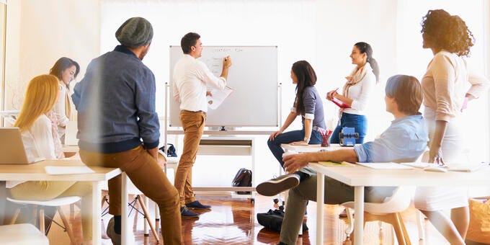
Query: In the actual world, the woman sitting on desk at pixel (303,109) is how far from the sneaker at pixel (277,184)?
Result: 5.7 feet
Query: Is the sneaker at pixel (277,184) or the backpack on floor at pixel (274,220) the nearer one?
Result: the sneaker
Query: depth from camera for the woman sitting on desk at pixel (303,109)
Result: 15.9 feet
